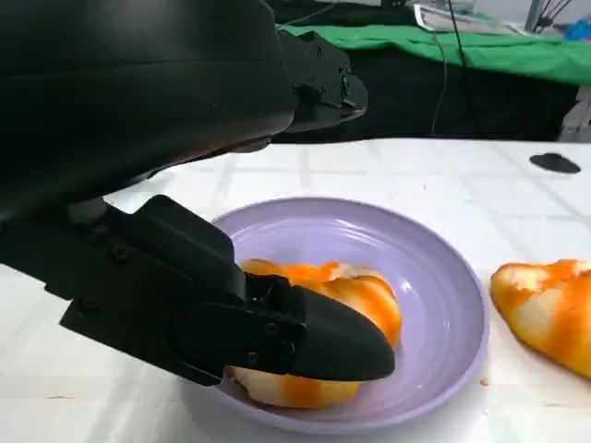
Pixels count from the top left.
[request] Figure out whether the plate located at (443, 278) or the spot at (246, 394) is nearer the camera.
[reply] spot at (246, 394)
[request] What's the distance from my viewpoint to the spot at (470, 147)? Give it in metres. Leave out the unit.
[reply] 0.498
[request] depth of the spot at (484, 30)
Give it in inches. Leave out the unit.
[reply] 32.6
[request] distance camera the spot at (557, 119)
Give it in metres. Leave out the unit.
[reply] 0.729
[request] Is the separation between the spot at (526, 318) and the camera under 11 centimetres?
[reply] Nope.
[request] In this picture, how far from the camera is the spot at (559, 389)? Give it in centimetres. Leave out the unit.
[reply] 19.4
